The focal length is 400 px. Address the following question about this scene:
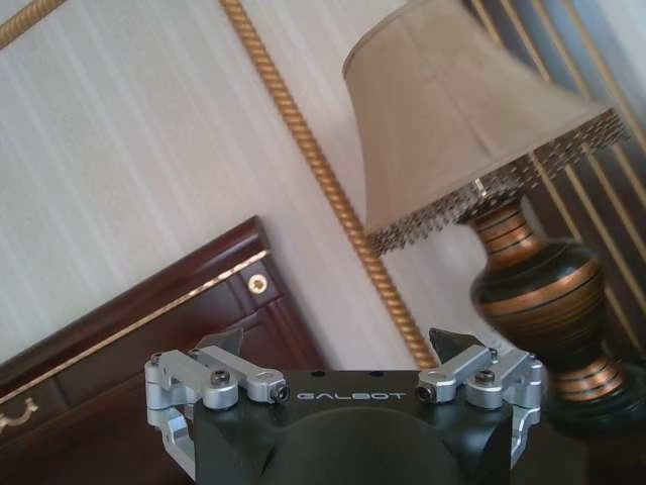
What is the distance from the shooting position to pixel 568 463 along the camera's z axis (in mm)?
650

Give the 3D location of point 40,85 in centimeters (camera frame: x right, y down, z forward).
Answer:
(-75.2, -43.3, 106.2)

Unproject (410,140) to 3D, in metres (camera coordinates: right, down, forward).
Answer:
(0.136, -0.153, 0.582)

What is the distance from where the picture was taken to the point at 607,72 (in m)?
0.826

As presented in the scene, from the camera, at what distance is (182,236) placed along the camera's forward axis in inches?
40.28

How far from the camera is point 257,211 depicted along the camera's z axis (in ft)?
3.233

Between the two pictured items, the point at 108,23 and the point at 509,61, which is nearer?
the point at 509,61

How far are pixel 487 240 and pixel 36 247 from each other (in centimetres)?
115.5

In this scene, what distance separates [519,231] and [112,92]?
1024 mm

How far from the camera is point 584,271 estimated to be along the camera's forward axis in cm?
59.2

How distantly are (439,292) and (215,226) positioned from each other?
1.886 feet

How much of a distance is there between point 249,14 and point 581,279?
0.916 metres

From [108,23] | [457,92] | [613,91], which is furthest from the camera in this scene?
[108,23]

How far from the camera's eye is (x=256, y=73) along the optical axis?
96.5cm

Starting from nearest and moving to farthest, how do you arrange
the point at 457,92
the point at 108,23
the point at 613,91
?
the point at 457,92 < the point at 613,91 < the point at 108,23

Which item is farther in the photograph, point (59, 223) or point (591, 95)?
point (59, 223)

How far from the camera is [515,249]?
0.652m

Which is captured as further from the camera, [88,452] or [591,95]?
[88,452]

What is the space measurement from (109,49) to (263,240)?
658 millimetres

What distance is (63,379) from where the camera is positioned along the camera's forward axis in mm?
1061

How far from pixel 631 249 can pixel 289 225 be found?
2.467 ft

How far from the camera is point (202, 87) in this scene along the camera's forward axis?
0.989 metres

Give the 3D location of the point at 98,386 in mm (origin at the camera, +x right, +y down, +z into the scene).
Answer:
(-587, 378, 1047)
